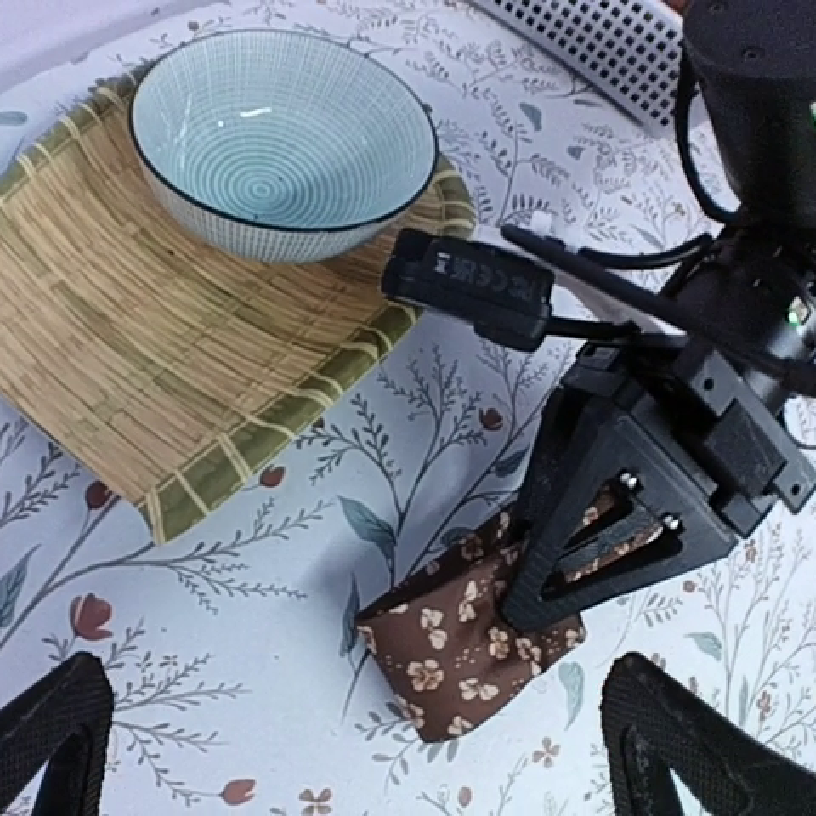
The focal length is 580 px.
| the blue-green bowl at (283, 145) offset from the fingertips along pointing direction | 18.9 cm |
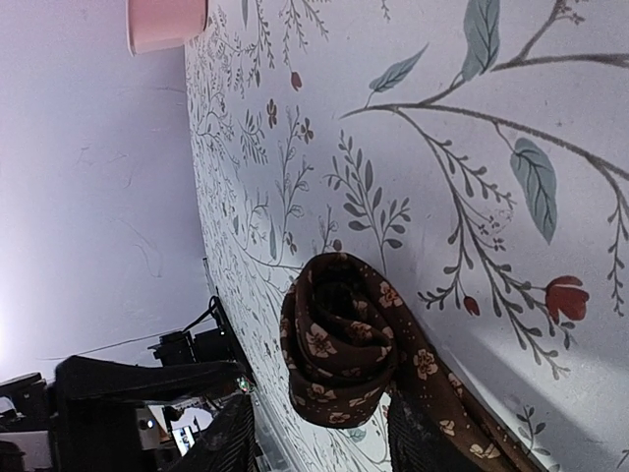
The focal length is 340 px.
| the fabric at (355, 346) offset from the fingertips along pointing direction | 1.5 cm |
